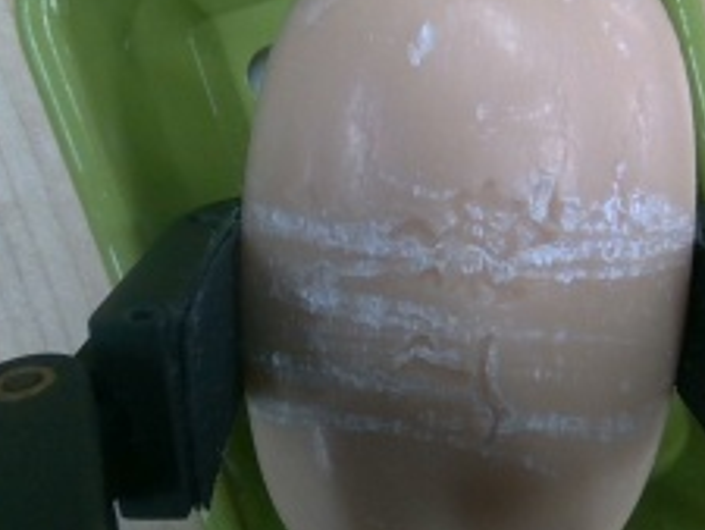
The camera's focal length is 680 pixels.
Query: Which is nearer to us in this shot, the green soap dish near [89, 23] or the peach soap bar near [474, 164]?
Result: The peach soap bar
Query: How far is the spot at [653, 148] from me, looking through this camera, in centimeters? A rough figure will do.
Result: 7 centimetres
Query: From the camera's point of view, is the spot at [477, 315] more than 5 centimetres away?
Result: Yes
